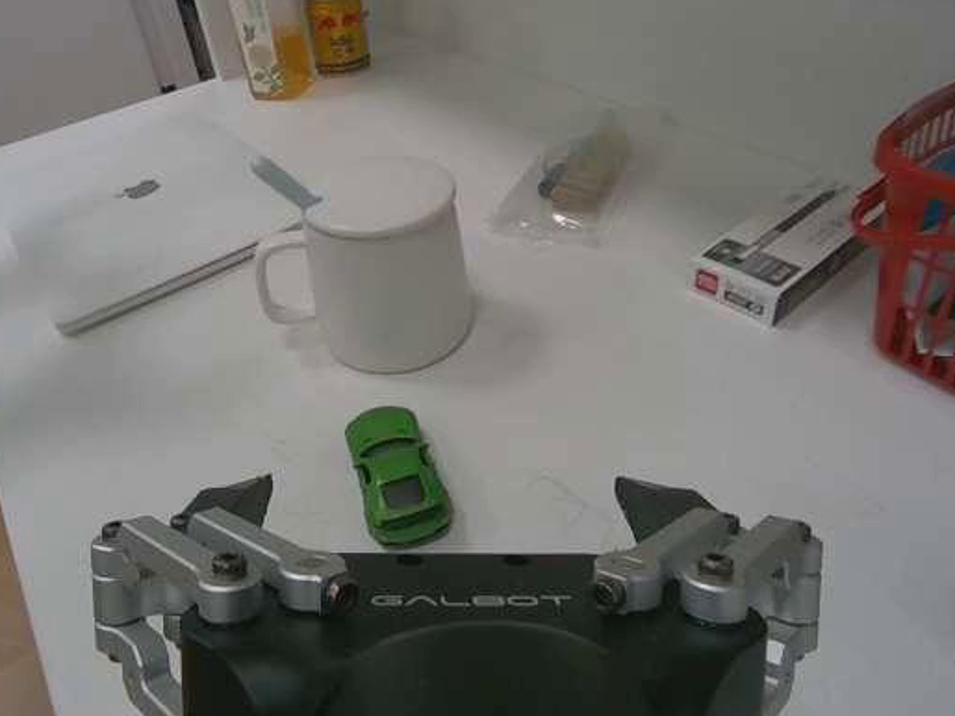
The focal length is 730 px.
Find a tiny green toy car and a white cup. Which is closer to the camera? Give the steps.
Tiny green toy car: at (408, 509), depth ≈ 31.4 cm
White cup: at (379, 240), depth ≈ 36.6 cm
Depths: 31.4 < 36.6
Closer to the camera: tiny green toy car
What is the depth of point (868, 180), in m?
0.51
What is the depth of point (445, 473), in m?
0.36
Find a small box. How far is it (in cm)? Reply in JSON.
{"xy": [763, 268], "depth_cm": 41.9}
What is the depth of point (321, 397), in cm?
40.8
